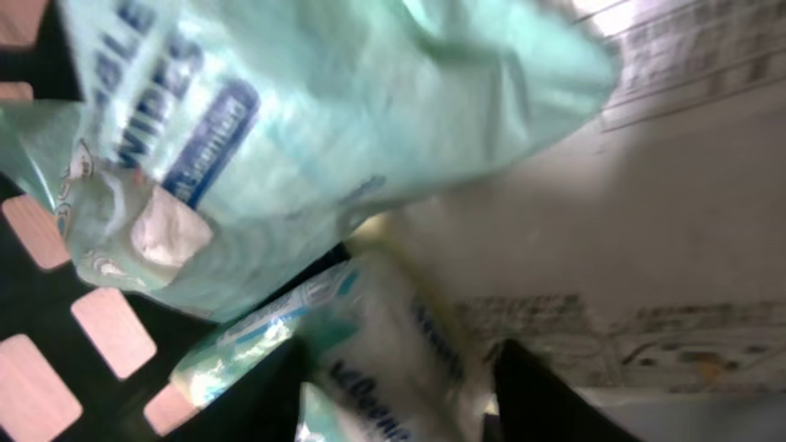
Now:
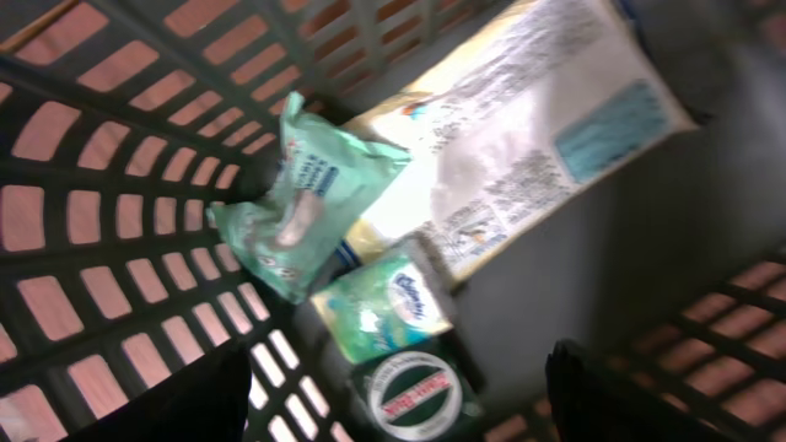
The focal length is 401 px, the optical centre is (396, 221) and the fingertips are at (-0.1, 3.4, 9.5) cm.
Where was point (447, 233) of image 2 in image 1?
[614, 335]
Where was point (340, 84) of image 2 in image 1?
out of view
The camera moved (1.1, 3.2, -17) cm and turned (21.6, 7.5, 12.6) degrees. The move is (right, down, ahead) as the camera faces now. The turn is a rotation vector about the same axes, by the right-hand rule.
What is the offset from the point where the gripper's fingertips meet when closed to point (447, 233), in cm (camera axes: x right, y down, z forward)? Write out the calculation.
Same point in image 1: (614, 335)
Lens distortion: small
Corrected for the turn = (614, 335) rotated by (-21.6, -7.5, -12.6) degrees = (619, 455)
Shift in y = 455 - 233 = 222 px
Pixels from centre = 455 - 221 = 234 px
Depth = (focal length · move down - pixels from centre · move ahead) / shift = (401 · 3.2 - 234 · (-17)) / 222 = (1283.2 - (-3978)) / 222 = 5261.2 / 222 = 23.7 cm
Right of the camera = (x - centre x) · depth / focal length = (447 - 396) · 23.7 / 401 = 3.0 cm
Down from the camera = (y - centre y) · depth / focal length = (233 - 221) · 23.7 / 401 = 0.7 cm
Offset = (right, down, depth) - fingertips = (3.0, 0.7, 23.7) - (-0.1, 3.4, 9.5) = (3.1, -2.7, 14.2) cm
Between the fingers? no
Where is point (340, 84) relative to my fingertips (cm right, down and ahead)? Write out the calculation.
Same point in image 1: out of view, so can't triangulate
Estimated depth ≈ 23.8 cm
Right of the camera = (x - centre x) · depth / focal length = (340 - 396) · 23.8 / 401 = -3.3 cm
Down from the camera = (y - centre y) · depth / focal length = (84 - 221) · 23.8 / 401 = -8.1 cm
Offset = (right, down, depth) - fingertips = (-3.3, -8.1, 23.8) - (-0.1, 3.4, 9.5) = (-3.2, -11.5, 14.3) cm
Between the fingers? no
